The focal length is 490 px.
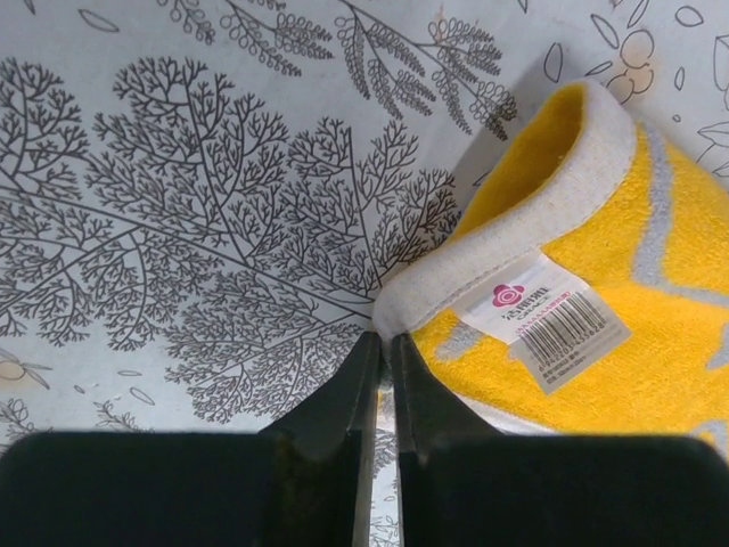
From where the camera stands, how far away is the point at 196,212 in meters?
0.120

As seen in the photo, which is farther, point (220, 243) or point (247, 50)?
point (220, 243)

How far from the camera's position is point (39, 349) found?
0.433 ft

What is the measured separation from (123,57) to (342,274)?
0.232 feet

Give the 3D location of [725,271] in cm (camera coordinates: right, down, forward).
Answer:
(10.9, -0.1, 14.1)

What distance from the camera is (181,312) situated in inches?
5.29

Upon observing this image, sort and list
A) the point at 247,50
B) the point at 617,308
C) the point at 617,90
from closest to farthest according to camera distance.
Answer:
1. the point at 247,50
2. the point at 617,90
3. the point at 617,308

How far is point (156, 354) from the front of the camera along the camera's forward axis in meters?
0.140

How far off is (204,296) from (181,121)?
0.046 metres

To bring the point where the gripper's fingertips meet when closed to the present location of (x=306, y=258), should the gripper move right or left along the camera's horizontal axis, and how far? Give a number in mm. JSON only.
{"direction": "left", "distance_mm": 22}

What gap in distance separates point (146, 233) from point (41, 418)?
70mm

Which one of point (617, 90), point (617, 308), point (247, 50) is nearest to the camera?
point (247, 50)

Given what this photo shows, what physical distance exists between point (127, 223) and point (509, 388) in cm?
12.6

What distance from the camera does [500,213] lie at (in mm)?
125

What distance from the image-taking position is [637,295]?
0.145m

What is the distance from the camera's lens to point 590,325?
0.486ft

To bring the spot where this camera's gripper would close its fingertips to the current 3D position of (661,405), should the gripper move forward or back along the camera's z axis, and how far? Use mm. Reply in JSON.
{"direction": "forward", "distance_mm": 39}

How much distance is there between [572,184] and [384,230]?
0.161 feet

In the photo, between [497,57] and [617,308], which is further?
[617,308]

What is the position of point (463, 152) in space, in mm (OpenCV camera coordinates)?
(25, -31, 124)

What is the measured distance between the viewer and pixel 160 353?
140mm

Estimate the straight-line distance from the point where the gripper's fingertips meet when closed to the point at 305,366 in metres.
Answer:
0.026

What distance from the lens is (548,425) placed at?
0.592 feet

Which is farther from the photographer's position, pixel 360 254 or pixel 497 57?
pixel 360 254

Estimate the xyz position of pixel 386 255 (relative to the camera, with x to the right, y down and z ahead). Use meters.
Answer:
(0.006, -0.005, 0.137)

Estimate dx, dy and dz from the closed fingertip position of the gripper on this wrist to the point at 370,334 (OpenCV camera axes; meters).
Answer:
(-0.005, -0.004, -0.009)

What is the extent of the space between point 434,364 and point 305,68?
95 millimetres
